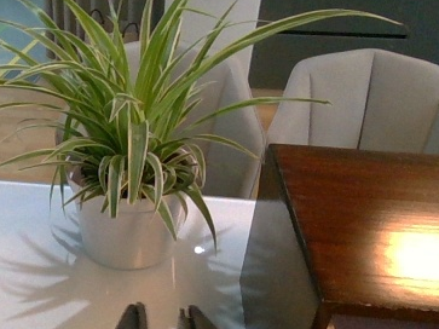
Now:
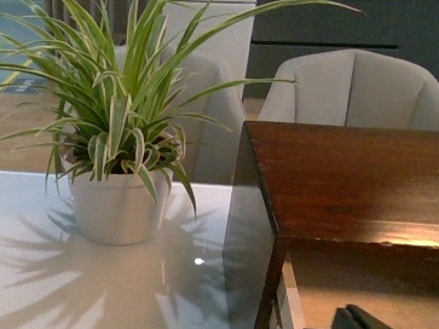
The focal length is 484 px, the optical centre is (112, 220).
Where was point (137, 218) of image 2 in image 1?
[149, 242]
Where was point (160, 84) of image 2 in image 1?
[176, 100]
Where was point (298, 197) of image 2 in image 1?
[339, 248]
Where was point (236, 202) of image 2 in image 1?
[259, 232]
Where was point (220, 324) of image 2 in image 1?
out of view
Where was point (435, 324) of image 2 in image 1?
out of view
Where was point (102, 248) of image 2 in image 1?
[111, 272]
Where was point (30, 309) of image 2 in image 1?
out of view
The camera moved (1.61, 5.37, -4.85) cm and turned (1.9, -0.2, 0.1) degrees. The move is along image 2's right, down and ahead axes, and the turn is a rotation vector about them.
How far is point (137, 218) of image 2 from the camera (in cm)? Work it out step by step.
Same point in image 1: (149, 242)
Lens distortion: small
Corrected for the turn = (149, 242) rotated by (-1.9, 0.2, -0.1) degrees = (151, 258)
Parallax in y = 258 - 218 = 40 px
Pixels from centre = 258 - 220 = 38 px
Depth = (focal length * move down - pixels from centre * move ahead) / parallax = (484 * 5.37 - 38 * (-4.85)) / 40 = (2599.08 - (-184.3)) / 40 = 2783.38 / 40 = 69.6 cm
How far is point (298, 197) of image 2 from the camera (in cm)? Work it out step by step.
Same point in image 1: (339, 248)
Lens distortion: small
Corrected for the turn = (339, 248) rotated by (-1.9, 0.2, -0.1) degrees = (342, 264)
Parallax in y = 264 - 197 = 67 px
Pixels from centre = 264 - 220 = 44 px
Depth = (focal length * move down - pixels from centre * move ahead) / parallax = (484 * 5.37 - 44 * (-4.85)) / 67 = (2599.08 - (-213.4)) / 67 = 2812.48 / 67 = 42.0 cm
